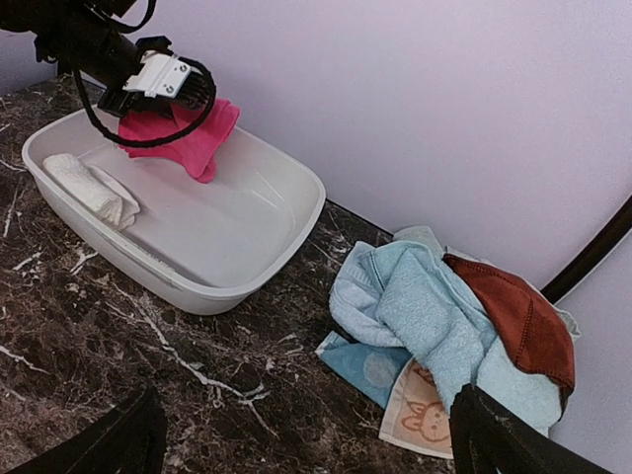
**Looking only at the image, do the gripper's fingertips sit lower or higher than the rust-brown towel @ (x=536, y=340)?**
Lower

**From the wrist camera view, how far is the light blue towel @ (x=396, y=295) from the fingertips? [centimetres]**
28.7

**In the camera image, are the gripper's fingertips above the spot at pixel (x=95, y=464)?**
Yes

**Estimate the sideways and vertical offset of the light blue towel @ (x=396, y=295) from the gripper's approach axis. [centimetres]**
right 9.8 / down 12.7

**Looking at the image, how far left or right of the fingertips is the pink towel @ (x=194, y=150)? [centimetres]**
left 14.4

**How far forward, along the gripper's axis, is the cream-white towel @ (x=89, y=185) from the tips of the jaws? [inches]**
9.8

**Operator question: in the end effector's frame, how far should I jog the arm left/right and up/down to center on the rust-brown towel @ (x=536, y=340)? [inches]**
right 10.2 / down 5.9

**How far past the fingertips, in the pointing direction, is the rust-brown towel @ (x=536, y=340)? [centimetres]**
16.8

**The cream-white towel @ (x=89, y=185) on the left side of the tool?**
Yes

